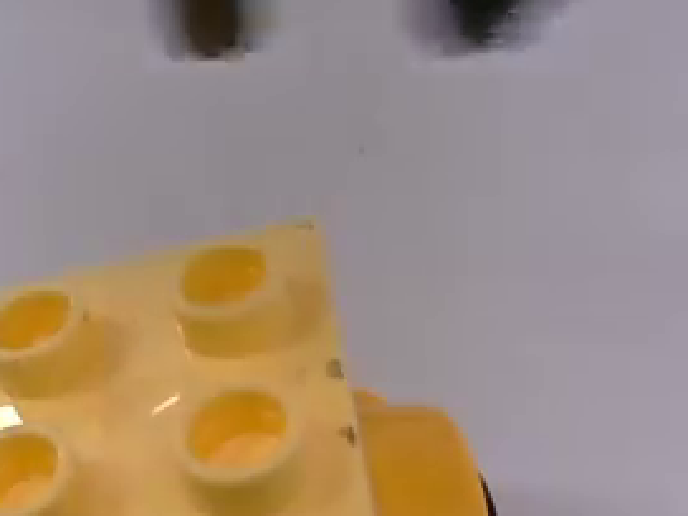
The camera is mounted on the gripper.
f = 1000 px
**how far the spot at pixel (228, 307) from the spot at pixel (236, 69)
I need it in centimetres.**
13.8

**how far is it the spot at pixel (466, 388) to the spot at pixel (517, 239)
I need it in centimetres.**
3.7

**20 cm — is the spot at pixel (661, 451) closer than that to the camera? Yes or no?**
yes

